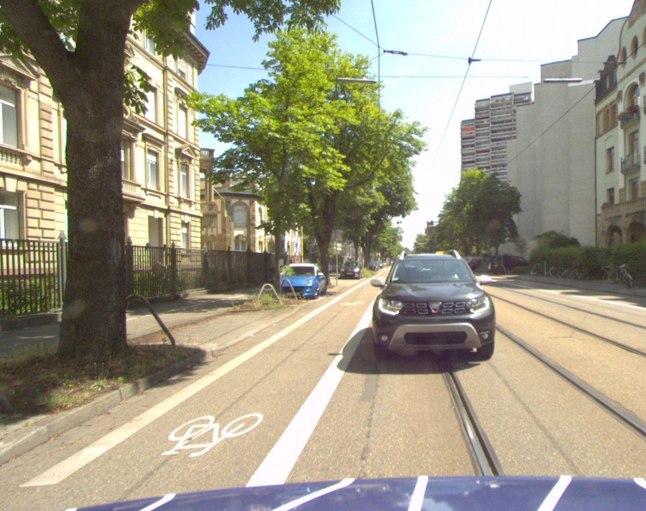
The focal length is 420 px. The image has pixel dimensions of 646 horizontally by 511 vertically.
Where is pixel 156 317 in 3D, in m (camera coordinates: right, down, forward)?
(-4.47, 1.78, 13.47)

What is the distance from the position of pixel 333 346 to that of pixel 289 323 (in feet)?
13.2

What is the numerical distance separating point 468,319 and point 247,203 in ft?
131

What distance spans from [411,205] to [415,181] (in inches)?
142

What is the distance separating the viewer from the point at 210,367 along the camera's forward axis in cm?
767

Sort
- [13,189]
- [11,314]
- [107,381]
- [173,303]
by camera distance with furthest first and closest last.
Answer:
1. [13,189]
2. [173,303]
3. [11,314]
4. [107,381]

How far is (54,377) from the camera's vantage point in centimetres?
631

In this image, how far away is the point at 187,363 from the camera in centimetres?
741

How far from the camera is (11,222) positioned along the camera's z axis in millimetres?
19164

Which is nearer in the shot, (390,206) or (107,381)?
(107,381)

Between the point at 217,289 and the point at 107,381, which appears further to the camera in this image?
the point at 217,289

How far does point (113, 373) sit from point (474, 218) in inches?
2028

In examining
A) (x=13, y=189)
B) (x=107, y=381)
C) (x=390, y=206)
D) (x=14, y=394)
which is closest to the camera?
(x=14, y=394)

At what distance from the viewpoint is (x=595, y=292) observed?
1689cm

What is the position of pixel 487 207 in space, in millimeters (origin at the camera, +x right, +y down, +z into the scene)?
(20057, -5882, 48268)

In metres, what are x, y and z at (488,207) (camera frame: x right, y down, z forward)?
(20.20, -5.94, 48.33)

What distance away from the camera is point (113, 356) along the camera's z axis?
6529 mm

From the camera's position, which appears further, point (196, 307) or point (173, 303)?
point (173, 303)

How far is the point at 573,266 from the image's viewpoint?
25083 mm

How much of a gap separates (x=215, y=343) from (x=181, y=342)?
25.1 inches

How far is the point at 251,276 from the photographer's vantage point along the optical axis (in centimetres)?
2506

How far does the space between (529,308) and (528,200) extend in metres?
55.5

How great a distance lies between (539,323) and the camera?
30.4 feet
